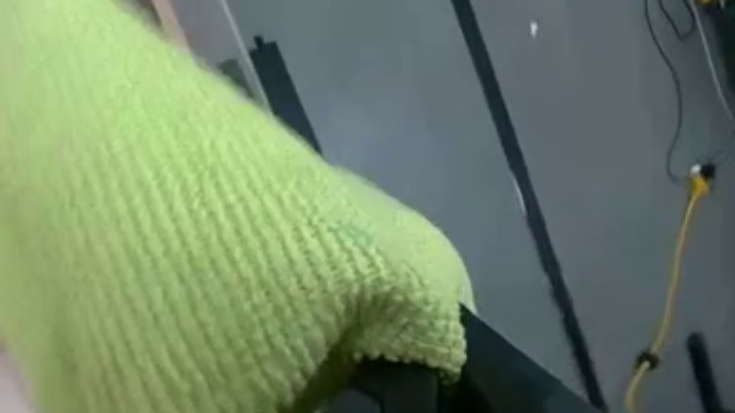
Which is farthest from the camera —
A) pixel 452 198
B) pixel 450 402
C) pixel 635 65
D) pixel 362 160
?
pixel 635 65

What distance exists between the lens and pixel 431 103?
63.13 inches

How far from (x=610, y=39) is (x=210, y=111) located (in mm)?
2313

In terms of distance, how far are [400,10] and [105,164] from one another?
5.040ft

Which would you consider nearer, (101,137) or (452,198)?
(101,137)

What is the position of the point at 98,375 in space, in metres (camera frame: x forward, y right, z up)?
(0.085, -0.038, -0.024)

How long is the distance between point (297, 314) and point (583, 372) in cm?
209.5

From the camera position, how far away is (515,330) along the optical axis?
5.804 feet

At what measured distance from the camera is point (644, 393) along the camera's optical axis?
87.26 inches

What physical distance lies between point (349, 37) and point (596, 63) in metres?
1.053

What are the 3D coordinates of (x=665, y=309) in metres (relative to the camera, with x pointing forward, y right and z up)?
(2.334, 1.121, -0.388)

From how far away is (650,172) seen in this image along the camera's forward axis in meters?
2.306

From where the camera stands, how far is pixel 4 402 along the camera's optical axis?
0.210 metres

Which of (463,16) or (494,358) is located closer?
(494,358)

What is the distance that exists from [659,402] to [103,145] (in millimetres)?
2571

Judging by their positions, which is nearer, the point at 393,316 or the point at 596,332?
the point at 393,316

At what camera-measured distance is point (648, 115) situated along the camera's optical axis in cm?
231.6

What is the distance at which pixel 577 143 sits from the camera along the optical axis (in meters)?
2.012

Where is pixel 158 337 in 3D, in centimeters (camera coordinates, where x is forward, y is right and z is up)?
(8.3, -2.8, -1.8)

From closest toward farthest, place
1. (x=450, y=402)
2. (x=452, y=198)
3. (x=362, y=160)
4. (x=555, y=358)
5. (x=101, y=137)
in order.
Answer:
(x=450, y=402) → (x=101, y=137) → (x=362, y=160) → (x=452, y=198) → (x=555, y=358)

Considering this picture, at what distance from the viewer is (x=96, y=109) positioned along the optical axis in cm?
10.3

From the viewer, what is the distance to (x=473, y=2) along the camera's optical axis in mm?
1730

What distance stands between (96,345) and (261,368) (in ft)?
0.083
